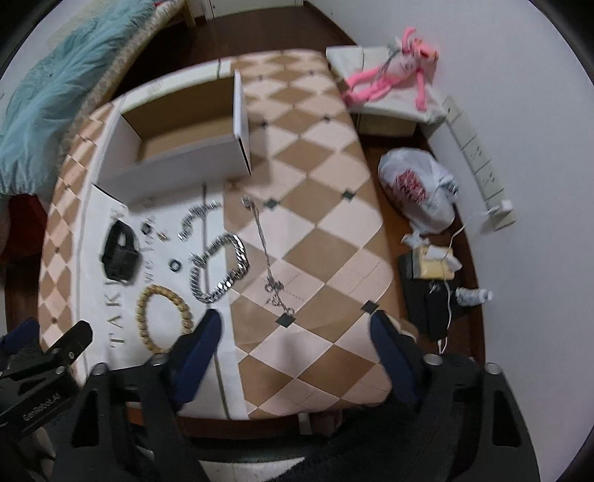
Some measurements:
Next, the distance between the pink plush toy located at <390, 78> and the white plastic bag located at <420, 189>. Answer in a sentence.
As the crow flies, the pink plush toy located at <390, 78> to the white plastic bag located at <420, 189> is 17.5 inches.
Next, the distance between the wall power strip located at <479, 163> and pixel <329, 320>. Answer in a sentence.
As the crow flies, the wall power strip located at <479, 163> to pixel <329, 320> is 25.8 inches.
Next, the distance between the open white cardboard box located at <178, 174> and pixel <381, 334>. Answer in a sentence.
As the crow flies, the open white cardboard box located at <178, 174> to pixel <381, 334> is 9.2 inches.
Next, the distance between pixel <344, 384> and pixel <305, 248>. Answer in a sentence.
As the crow flies, pixel <344, 384> to pixel <305, 248> is 5.7 inches.
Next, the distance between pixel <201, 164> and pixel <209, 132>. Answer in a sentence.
As the crow flies, pixel <201, 164> to pixel <209, 132> is 3.7 inches.
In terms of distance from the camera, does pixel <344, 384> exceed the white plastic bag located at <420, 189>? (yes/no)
no
